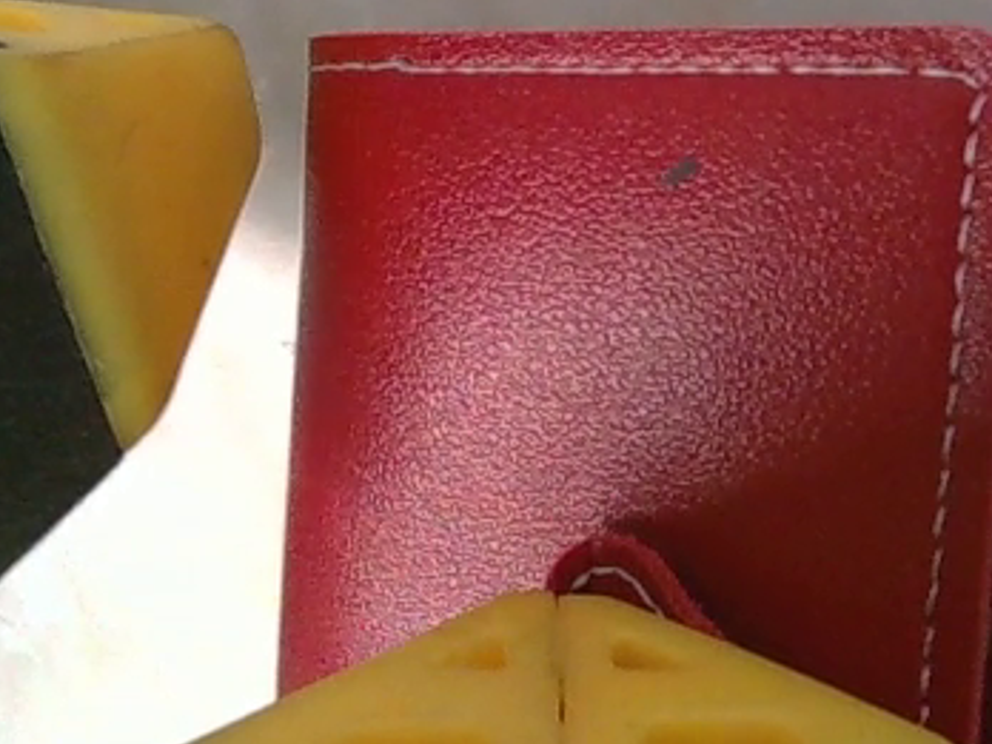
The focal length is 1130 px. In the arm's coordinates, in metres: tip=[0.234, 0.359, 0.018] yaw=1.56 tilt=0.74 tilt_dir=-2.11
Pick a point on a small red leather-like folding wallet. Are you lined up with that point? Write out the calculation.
Small red leather-like folding wallet: at (637, 320)
Going straight down, the gripper lands at: (686, 584)
Offset right in the image ≈ 0.005 m (as if seen from straight overhead; perspective puts the point's pixel left of the landing spot)
Offset up in the image ≈ 0.029 m
Image right, in the arm's axes = (cos(yaw), sin(yaw)) = (cos(1.56), sin(1.56)) = (0.011, 1.000)
Image up, in the arm's axes = (-sin(yaw), cos(yaw)) = (-1.000, 0.011)
Move = offset right * image right + offset up * image up = 0.005 * (0.011, 1.000) + 0.029 * (-1.000, 0.011) = (-0.029, 0.005) m
Target = tip + move = (0.234, 0.359) + (-0.029, 0.005) = (0.205, 0.364) m
Distance to move = sqrt((-0.029)^2 + 0.005^2) = 0.029 m
Lined up (within 0.02 m)? 0.029 >= 0.02, so no
